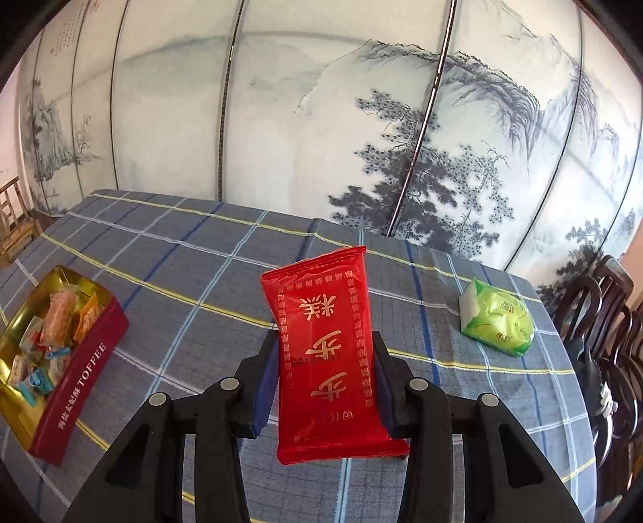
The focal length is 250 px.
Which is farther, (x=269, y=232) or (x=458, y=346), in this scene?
(x=269, y=232)

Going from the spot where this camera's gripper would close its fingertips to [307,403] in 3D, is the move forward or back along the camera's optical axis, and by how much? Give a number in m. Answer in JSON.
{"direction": "back", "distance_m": 0.032}

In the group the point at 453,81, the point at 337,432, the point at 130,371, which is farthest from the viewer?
the point at 453,81

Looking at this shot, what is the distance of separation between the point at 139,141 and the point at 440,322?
951 mm

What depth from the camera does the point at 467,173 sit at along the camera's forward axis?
529 millimetres

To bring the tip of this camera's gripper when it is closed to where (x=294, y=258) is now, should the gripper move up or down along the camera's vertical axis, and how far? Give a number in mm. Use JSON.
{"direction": "up", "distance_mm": 60}

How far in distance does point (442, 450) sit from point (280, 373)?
0.257 ft

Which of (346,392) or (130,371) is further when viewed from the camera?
(130,371)

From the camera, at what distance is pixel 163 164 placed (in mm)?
609

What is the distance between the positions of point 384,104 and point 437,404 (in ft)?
1.919

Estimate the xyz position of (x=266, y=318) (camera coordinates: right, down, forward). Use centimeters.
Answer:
(-7.0, 5.8, 30.0)

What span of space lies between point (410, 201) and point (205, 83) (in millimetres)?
636

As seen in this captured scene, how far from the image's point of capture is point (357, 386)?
0.312 ft

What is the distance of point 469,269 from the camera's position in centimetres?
49.0

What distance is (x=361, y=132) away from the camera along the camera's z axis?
50.8 centimetres

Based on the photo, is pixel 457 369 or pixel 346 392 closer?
pixel 346 392

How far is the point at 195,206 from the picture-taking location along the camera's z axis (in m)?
0.481

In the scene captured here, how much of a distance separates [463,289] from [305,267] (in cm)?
40.9

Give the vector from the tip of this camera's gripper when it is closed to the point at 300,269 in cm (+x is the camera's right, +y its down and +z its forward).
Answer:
(-1.3, -3.8, 0.6)

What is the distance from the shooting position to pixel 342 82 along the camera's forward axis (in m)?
0.437

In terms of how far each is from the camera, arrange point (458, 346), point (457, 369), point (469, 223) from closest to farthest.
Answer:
point (457, 369), point (458, 346), point (469, 223)

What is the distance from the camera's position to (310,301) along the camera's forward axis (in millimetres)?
122

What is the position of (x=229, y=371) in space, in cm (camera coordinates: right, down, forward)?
(-10.0, 10.5, 23.6)

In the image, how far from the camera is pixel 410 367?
27.3cm

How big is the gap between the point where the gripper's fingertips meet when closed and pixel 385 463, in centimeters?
17.1

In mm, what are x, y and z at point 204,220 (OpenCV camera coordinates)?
(-235, -103, 445)

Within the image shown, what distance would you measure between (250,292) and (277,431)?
18.7 centimetres
